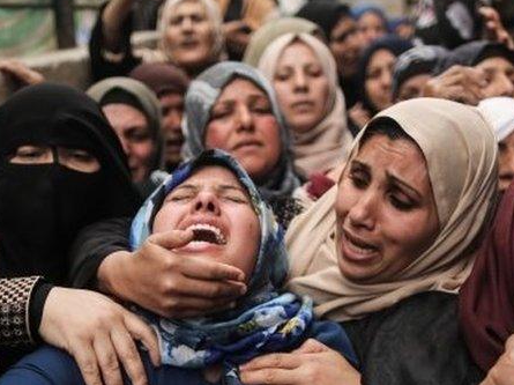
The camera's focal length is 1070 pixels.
Can you measure the patterned cuff at pixel column 9, row 311 to the woman with open mouth at pixel column 494, row 328 (feet)? Digits only.
2.0

